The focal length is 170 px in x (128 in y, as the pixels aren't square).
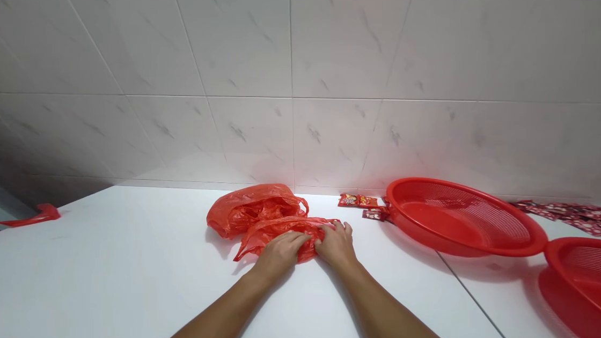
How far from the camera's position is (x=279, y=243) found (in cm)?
35.3

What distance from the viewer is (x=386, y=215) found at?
0.56 metres

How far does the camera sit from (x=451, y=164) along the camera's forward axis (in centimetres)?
59.2

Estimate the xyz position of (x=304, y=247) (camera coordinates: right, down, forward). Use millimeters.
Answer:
(10, 275, 430)

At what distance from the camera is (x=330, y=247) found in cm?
36.5

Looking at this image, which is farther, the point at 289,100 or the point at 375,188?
the point at 375,188

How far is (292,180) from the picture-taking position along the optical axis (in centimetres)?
67.4

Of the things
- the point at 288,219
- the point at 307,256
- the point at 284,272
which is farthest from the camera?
the point at 288,219

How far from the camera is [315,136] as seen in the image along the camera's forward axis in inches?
21.92

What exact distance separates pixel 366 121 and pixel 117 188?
2.04 m

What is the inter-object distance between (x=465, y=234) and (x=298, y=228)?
494 mm

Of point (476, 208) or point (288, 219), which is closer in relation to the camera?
point (288, 219)

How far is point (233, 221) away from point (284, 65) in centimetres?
53.6

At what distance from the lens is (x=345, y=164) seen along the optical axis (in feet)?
2.00

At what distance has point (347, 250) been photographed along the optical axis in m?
0.36

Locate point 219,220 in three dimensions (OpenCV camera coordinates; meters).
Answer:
(-0.195, 0.166, 0.406)

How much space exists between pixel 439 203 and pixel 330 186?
424 mm

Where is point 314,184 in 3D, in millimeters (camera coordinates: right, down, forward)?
(58, 84, 675)

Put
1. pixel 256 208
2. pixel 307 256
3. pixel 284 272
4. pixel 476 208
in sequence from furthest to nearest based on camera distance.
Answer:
pixel 476 208, pixel 256 208, pixel 307 256, pixel 284 272

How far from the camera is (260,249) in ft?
1.25

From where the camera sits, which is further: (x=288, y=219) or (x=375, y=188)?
(x=375, y=188)

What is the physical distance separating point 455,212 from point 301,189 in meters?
0.57

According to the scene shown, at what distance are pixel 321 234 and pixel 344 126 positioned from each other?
0.43 meters
